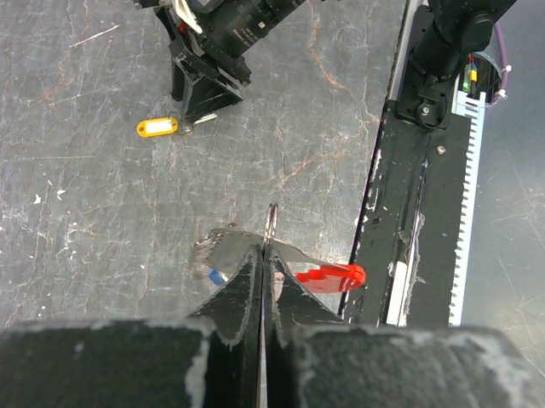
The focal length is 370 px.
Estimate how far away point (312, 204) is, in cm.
42.6
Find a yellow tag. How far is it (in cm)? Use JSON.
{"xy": [160, 127], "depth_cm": 43.6}
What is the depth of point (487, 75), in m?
0.509
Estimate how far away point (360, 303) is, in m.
0.394
